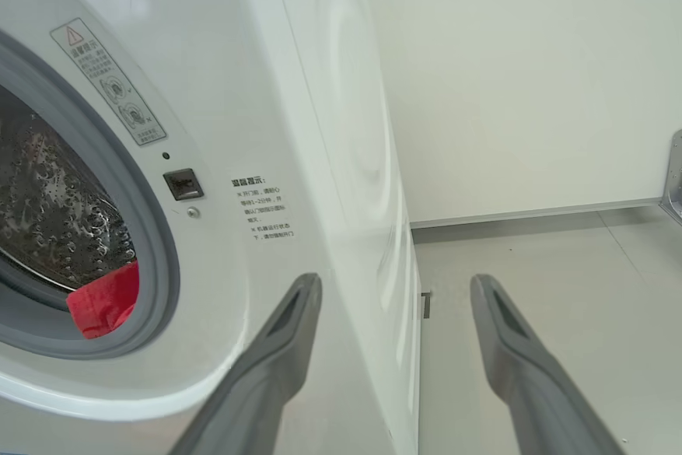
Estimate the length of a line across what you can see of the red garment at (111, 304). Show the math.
True size ≈ 4.6 cm
Edges: (99, 279), (121, 323)
Size in pixels = √((121 − 99)² + (323 − 279)²) = 49 px
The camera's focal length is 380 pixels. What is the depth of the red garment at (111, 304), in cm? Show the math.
Depth = focal length × true size ÷ size in pixels = 380 × 4.6 ÷ 49 = 35.7 cm
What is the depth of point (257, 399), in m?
0.070
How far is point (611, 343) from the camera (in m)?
0.627
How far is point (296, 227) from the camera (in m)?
0.249
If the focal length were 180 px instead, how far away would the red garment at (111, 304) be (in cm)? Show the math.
Depth = focal length × true size ÷ size in pixels = 180 × 4.6 ÷ 49 = 16.9 cm
